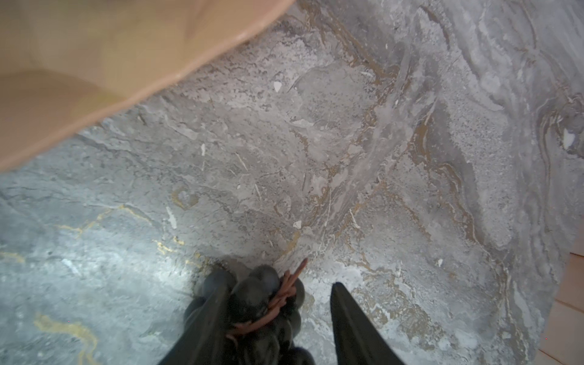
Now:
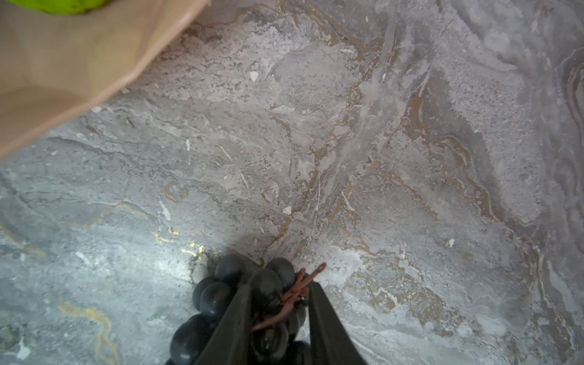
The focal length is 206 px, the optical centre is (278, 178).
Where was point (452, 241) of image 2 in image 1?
[440, 261]
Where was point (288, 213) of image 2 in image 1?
[298, 227]
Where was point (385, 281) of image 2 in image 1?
[381, 297]
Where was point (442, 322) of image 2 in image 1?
[426, 337]
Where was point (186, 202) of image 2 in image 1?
[195, 210]
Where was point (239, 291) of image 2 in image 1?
on the gripper
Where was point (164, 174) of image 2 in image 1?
[174, 178]
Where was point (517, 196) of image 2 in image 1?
[495, 223]
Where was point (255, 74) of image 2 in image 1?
[279, 84]
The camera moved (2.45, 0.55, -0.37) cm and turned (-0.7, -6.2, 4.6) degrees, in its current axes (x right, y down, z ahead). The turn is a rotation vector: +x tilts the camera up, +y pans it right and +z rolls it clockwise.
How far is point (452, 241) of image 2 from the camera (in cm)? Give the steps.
Match in image 1: (440, 261)
Lens distortion: small
With the camera's turn undone = (440, 261) rotated by (0.7, 6.2, -4.6) degrees = (486, 251)
Parallax in x = 486 - 452 = 34 px
Pixels from centre = 486 - 278 = 208 px
Depth = (focal length * move right - pixels from centre * move ahead) / parallax = (206 * 2.45 - 208 * (-0.37)) / 34 = (504.7 - (-76.96)) / 34 = 581.66 / 34 = 17.1 cm
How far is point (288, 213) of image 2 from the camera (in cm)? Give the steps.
Match in image 1: (298, 227)
Lens distortion: small
With the camera's turn undone = (298, 227) rotated by (0.7, 6.2, -4.6) degrees = (325, 222)
Parallax in x = 325 - 288 = 37 px
Pixels from centre = 325 - 278 = 47 px
Depth = (focal length * move right - pixels from centre * move ahead) / parallax = (206 * 2.45 - 47 * (-0.37)) / 37 = (504.7 - (-17.39)) / 37 = 522.09 / 37 = 14.1 cm
